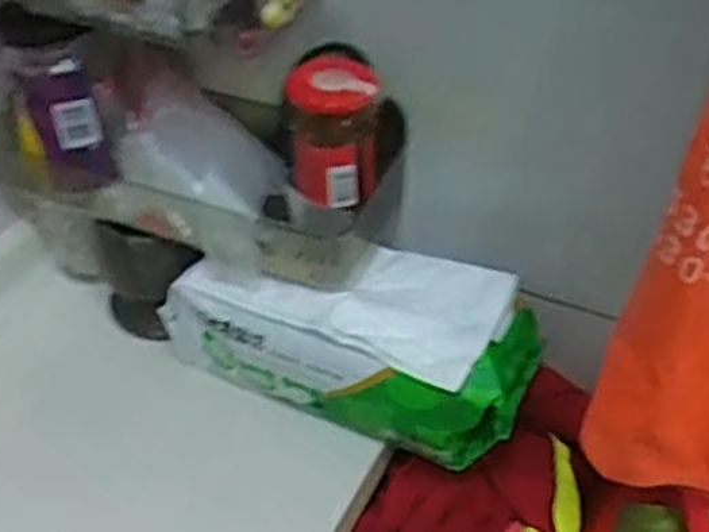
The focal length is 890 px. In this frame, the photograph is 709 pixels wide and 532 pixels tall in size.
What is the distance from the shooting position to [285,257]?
0.658 m

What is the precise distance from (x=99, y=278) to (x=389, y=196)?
0.954ft

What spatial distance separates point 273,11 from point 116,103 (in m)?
0.209

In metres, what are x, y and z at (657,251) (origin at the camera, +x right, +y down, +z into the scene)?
(0.161, -0.008, 0.478)

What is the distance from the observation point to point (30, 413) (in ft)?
2.544

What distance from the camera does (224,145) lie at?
0.689 meters

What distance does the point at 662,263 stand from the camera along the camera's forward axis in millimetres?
475

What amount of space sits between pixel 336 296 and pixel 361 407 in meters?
0.084

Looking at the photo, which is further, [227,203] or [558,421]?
[558,421]

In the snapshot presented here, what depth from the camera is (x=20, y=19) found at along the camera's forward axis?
670 mm

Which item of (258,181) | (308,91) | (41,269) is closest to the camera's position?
(308,91)

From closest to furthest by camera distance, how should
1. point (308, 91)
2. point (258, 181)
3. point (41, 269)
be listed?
point (308, 91)
point (258, 181)
point (41, 269)

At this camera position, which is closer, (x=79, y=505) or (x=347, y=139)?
(x=347, y=139)

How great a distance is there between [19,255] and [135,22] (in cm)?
26.6

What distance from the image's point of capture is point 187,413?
76.3 cm

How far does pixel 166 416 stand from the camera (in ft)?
2.513

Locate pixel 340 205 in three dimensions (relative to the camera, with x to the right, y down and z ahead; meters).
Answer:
(-0.010, -0.045, 0.662)

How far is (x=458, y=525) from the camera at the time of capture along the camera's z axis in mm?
742

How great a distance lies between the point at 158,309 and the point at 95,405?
0.112 meters

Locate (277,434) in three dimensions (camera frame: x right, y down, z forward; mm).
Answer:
(-65, 142, 747)

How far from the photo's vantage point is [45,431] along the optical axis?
0.780 metres

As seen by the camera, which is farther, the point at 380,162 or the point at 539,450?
the point at 539,450

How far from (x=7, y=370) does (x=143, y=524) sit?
0.186 metres
